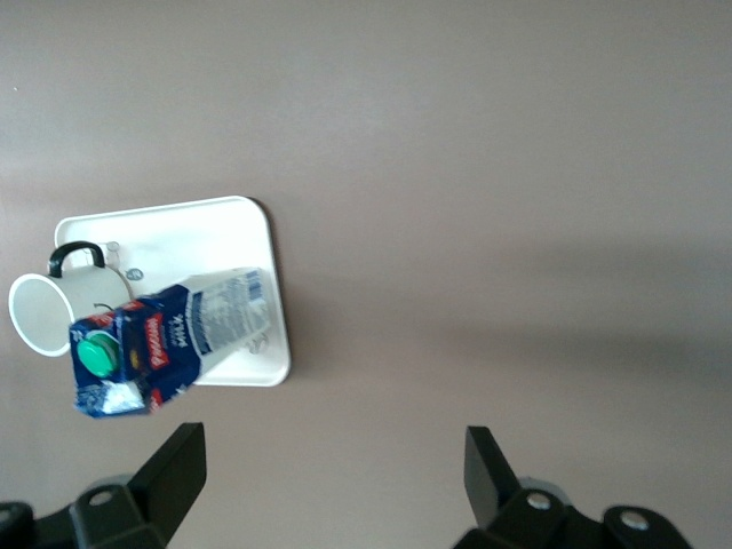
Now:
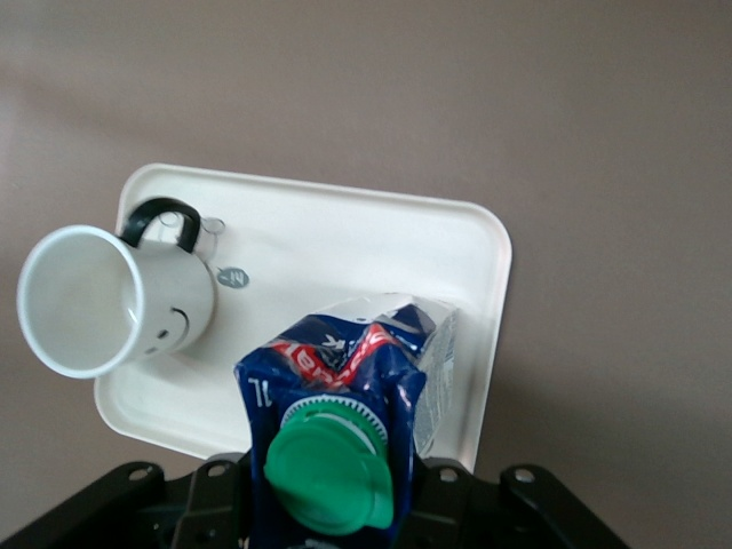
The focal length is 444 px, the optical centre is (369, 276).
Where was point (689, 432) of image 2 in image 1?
[390, 298]
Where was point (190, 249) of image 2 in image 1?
[102, 265]
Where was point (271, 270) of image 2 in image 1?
[152, 264]
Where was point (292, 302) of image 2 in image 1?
[169, 280]
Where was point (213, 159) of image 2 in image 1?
[97, 205]
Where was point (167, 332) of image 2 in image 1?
hidden
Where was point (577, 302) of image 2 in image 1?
[312, 238]
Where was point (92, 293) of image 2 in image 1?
[56, 307]
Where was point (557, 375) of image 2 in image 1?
[315, 284]
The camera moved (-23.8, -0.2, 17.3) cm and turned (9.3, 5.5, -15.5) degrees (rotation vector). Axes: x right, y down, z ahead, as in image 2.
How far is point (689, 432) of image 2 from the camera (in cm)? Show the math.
Same point in image 1: (390, 298)
Lens distortion: small
With the camera's turn undone = (390, 298) rotated by (-9.3, -5.5, 15.5) degrees = (331, 370)
Shift in x = 331 - 689 = -358 px
Pixels from centre = 331 - 369 = -38 px
Depth = (focal length * move right - pixels from centre * move ahead) / shift = (444 * (-23.8) - (-38) * 17.3) / (-358) = (-10567.2 - (-657.4)) / (-358) = -9909.8 / (-358) = 27.7 cm
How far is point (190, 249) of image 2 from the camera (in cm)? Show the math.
Same point in image 1: (102, 265)
Lens distortion: small
With the camera's turn undone = (102, 265) rotated by (-9.3, -5.5, 15.5) degrees = (46, 256)
Shift in x = 46 - 190 = -144 px
Pixels from centre = 46 - 369 = -323 px
Depth = (focal length * move right - pixels from centre * move ahead) / shift = (444 * (-23.8) - (-323) * 17.3) / (-144) = (-10567.2 - (-5587.9)) / (-144) = -4979.3 / (-144) = 34.6 cm
